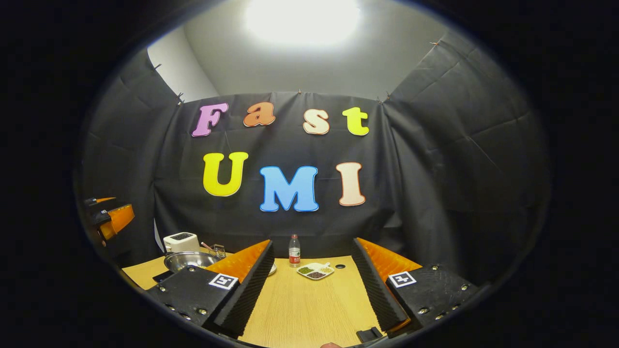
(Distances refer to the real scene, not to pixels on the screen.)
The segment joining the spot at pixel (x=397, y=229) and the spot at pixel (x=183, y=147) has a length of one thousand five hundred ninety-three millimetres.
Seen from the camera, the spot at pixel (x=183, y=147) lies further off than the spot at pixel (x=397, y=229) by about one hundred twenty-nine millimetres.
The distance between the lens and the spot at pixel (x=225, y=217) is eight hundred forty-three millimetres.
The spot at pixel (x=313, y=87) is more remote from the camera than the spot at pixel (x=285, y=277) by one thousand eight hundred thirty-eight millimetres.
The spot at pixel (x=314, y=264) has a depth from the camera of seven hundred fifteen millimetres.
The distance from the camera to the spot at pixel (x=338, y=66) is one thousand eight hundred eighty-four millimetres.
